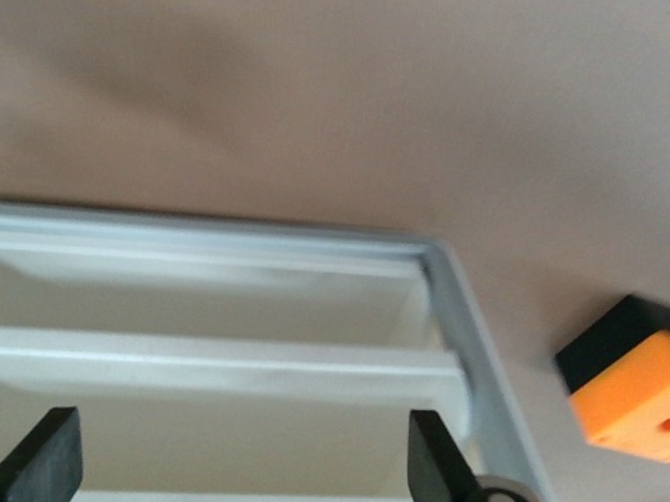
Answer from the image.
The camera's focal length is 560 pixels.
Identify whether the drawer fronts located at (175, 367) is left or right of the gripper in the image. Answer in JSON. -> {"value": "left"}
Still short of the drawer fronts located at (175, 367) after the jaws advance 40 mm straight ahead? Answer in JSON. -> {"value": true}
